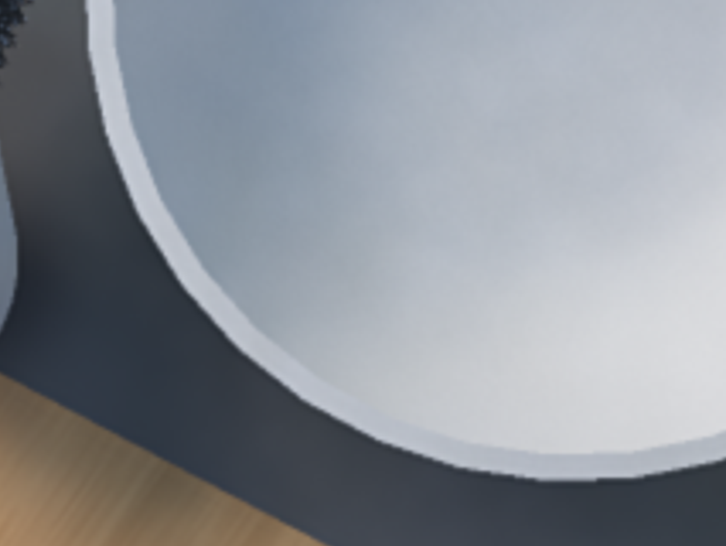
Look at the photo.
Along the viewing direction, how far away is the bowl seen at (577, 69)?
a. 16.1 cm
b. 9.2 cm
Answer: a. 16.1 cm
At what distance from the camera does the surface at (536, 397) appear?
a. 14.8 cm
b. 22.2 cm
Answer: a. 14.8 cm
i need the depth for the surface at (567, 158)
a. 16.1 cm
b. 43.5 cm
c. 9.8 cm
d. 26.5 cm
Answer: a. 16.1 cm
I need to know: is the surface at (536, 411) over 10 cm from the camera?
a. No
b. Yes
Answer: b. Yes
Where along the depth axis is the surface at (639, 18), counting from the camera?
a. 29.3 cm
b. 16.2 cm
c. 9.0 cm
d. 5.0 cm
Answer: b. 16.2 cm
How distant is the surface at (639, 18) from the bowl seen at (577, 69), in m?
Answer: 0.010 m
